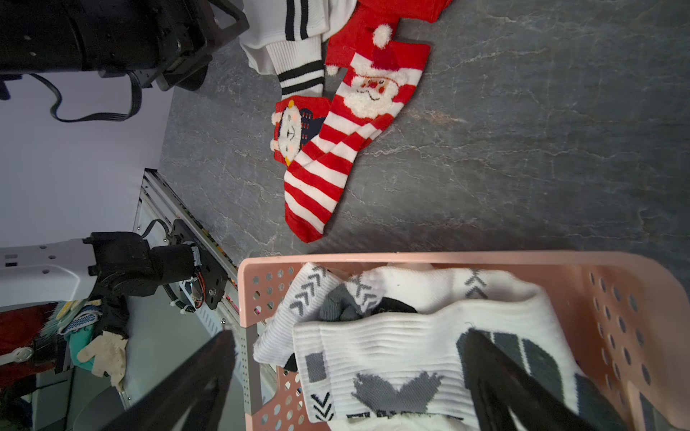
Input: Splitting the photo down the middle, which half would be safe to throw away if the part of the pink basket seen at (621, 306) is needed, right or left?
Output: left
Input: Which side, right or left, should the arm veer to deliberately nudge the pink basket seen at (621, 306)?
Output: right
